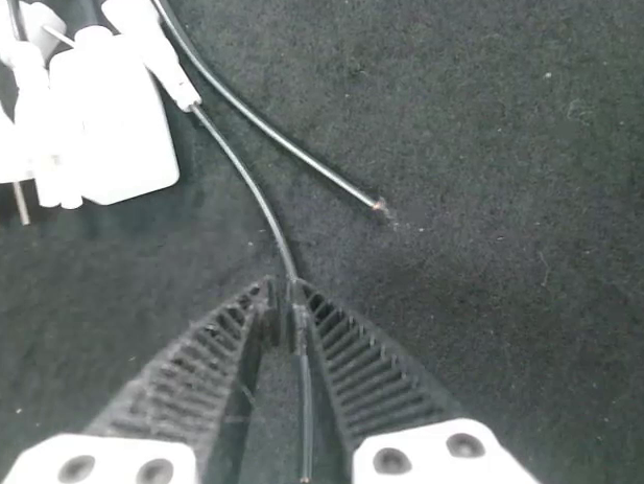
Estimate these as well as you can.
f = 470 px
The distance between the lens and the white outlet block located at [111, 124] is 14.8 cm.
The distance between the lens and the white plug located at [163, 66] is 15.9 cm.
In this photo, of point [301, 296] and point [483, 202], the more distant one is point [483, 202].
The depth at point [111, 337] is 16.3 cm.
Between the white plug located at [163, 66] and the white outlet block located at [111, 124], the distance is 2.8 cm.
